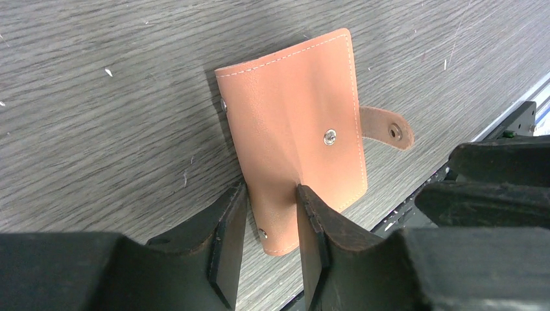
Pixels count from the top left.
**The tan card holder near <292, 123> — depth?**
136mm

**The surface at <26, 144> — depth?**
99mm

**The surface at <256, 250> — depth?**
167mm

